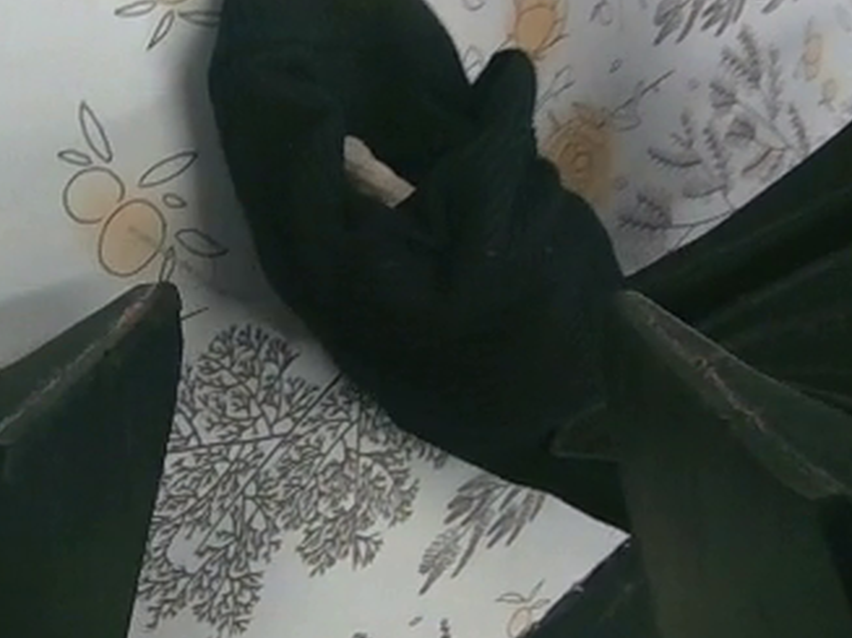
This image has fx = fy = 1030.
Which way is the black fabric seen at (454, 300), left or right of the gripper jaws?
right
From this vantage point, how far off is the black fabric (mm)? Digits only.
176
